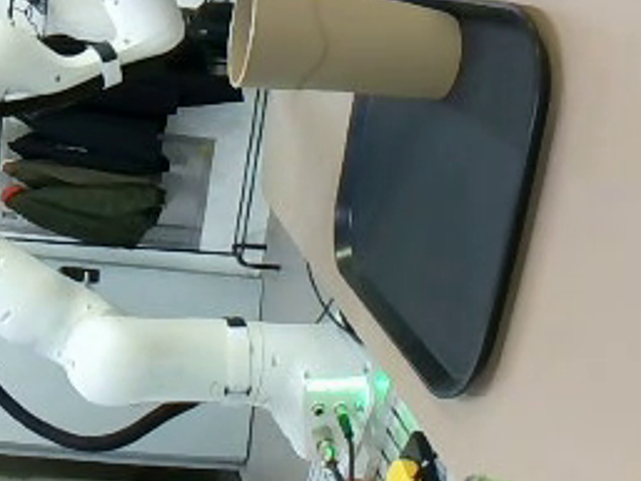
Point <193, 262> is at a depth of 458 cm.
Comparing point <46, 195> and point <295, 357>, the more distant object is point <46, 195>.
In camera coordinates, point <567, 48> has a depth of 51 cm.
